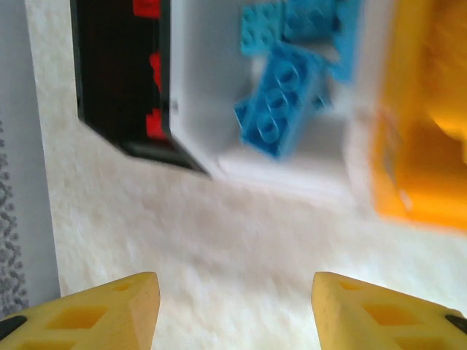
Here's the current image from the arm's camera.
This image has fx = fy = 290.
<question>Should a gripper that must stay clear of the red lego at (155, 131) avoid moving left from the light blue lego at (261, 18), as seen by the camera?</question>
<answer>yes</answer>
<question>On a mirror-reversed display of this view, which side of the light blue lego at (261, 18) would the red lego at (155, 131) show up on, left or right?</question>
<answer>right</answer>
